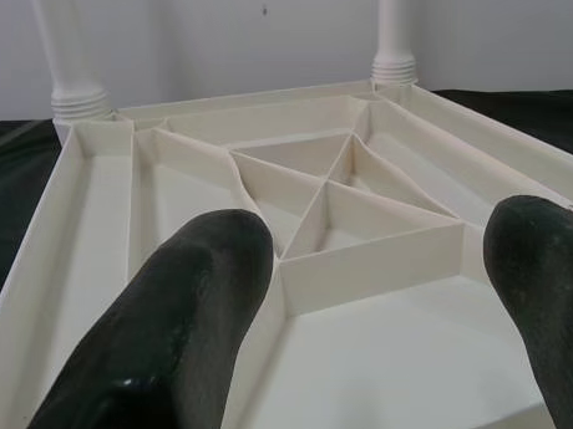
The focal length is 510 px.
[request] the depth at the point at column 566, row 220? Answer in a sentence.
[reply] The camera is separated from the point at column 566, row 220 by 3.2 inches.
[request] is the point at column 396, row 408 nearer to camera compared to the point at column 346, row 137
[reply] Yep.
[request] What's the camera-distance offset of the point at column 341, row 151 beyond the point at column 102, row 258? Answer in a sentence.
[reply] The point at column 341, row 151 is more remote from the camera than the point at column 102, row 258 by 3.1 inches.
